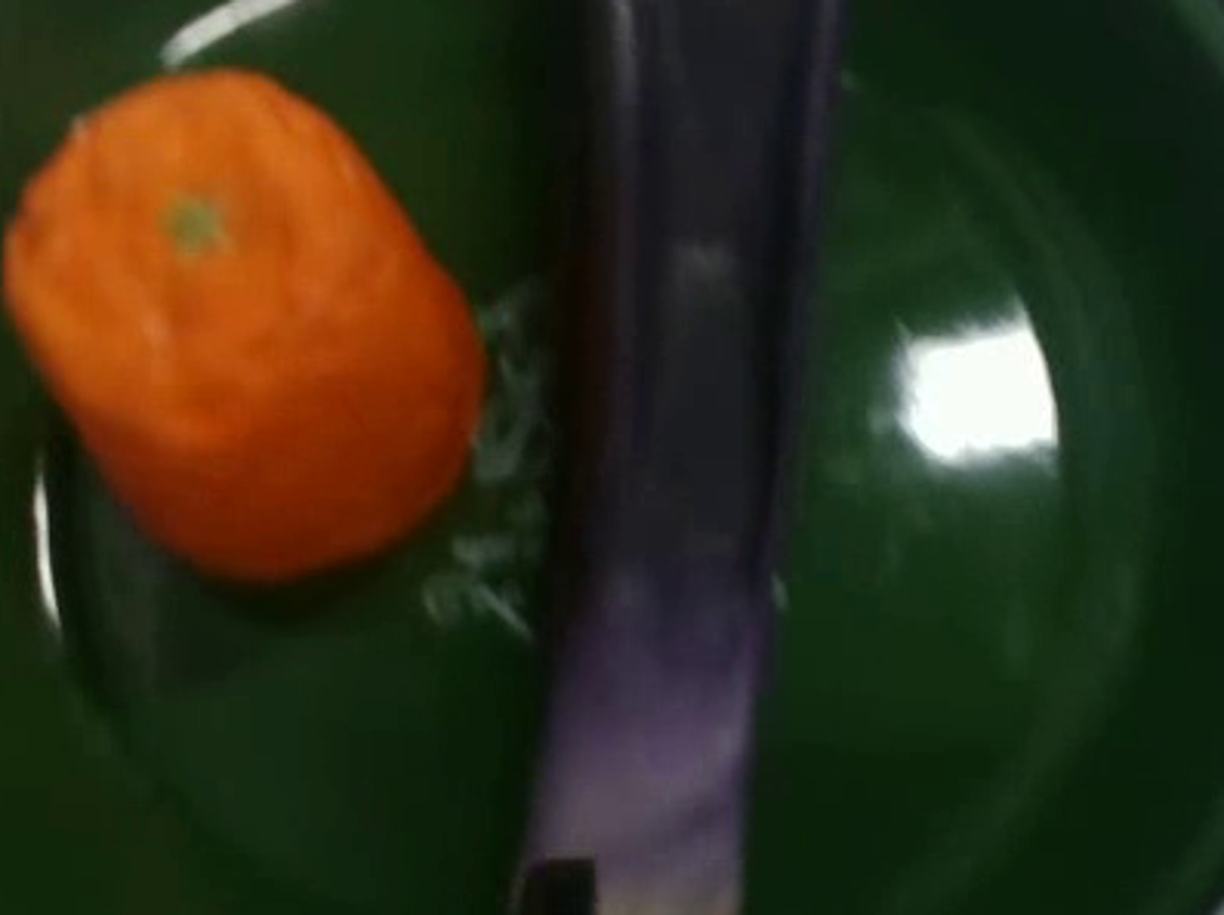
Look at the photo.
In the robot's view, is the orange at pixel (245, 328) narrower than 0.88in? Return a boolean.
False

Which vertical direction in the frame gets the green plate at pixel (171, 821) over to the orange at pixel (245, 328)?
up

